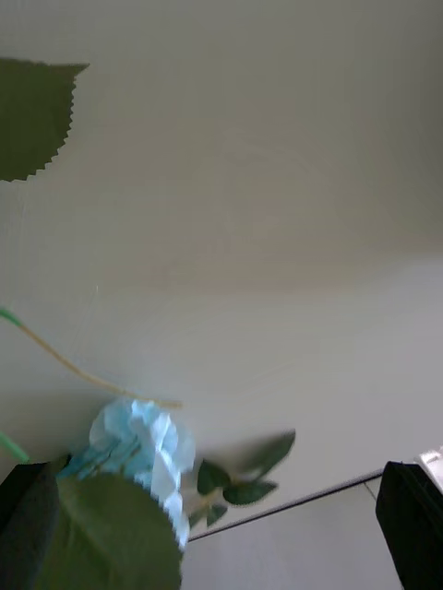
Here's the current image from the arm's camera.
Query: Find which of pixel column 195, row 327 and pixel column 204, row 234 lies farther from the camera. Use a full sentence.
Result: Of pixel column 195, row 327 and pixel column 204, row 234, the more remote from the camera is pixel column 195, row 327.
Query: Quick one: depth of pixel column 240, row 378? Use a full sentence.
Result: In this image, the depth of pixel column 240, row 378 is roughly 29.0 centimetres.
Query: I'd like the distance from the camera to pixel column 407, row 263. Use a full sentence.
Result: In this image, the depth of pixel column 407, row 263 is roughly 25.7 centimetres.
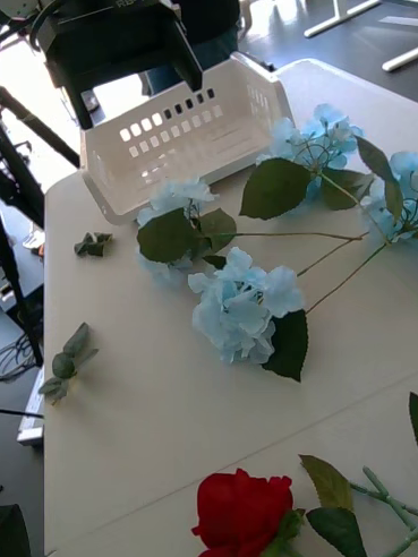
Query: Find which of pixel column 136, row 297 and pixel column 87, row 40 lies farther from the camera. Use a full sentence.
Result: Of pixel column 136, row 297 and pixel column 87, row 40, the more remote from the camera is pixel column 136, row 297.
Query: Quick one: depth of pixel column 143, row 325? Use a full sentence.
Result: In this image, the depth of pixel column 143, row 325 is roughly 61.3 centimetres.
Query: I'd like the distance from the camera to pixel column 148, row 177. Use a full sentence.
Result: In this image, the depth of pixel column 148, row 177 is roughly 91.6 centimetres.
